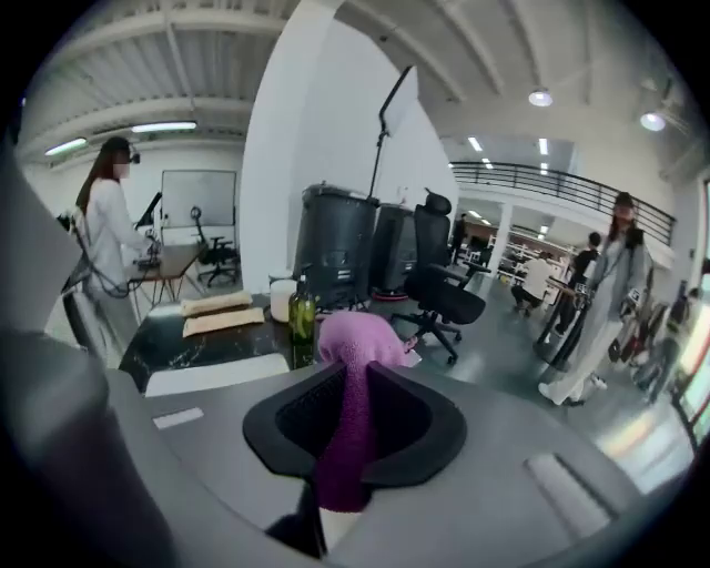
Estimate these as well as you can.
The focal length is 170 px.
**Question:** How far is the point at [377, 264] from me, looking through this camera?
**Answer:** 181.2 cm

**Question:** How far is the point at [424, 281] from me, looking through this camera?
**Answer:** 108.2 cm

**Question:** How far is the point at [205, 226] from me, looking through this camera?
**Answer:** 205.8 cm

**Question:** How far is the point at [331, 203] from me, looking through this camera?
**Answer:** 107.3 cm

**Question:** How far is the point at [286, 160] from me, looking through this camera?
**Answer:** 68.6 cm

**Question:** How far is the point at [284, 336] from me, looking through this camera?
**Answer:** 39.2 cm

